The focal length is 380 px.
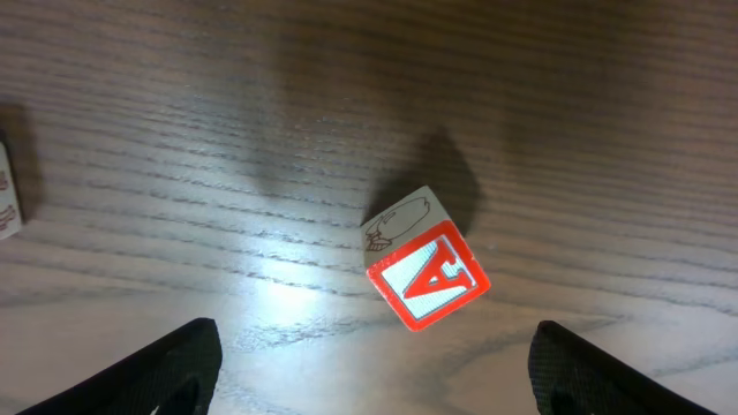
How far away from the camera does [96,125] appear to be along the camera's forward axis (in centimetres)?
11.7

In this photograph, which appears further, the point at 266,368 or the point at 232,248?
the point at 266,368

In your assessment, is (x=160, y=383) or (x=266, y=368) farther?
(x=266, y=368)

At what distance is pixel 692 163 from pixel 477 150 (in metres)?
0.085

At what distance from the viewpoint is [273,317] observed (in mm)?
150

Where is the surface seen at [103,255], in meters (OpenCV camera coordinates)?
(-0.097, 0.017, 0.134)

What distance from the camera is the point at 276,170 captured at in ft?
0.420

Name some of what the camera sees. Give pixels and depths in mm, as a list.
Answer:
- block [427,274]: 114 mm

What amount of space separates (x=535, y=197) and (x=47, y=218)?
17.3 cm

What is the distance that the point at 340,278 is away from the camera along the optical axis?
0.146m

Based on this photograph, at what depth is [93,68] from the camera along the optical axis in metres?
0.112

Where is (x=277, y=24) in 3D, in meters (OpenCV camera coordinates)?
(-0.028, -0.055, 0.112)

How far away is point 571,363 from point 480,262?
0.239ft

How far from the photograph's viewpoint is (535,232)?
0.146 metres

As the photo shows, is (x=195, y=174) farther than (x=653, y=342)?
No

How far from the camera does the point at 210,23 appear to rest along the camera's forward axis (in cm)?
11.0

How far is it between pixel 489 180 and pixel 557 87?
38 mm

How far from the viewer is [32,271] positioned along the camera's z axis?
5.27 inches
